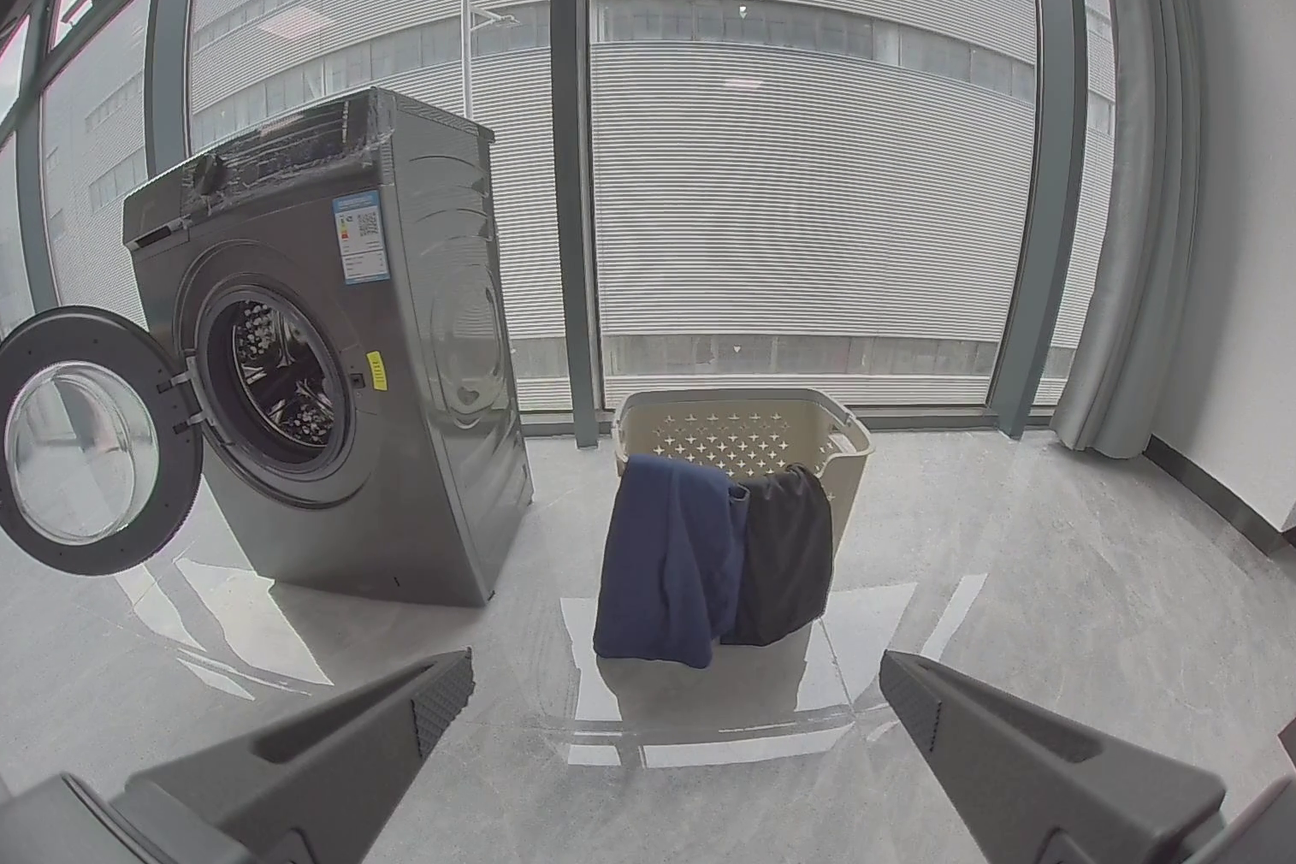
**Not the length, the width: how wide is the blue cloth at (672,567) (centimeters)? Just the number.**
19.0

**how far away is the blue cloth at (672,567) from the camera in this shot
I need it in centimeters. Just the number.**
57.9

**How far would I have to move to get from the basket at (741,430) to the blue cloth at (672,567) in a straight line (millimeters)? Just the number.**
341

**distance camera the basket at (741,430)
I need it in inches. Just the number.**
32.8

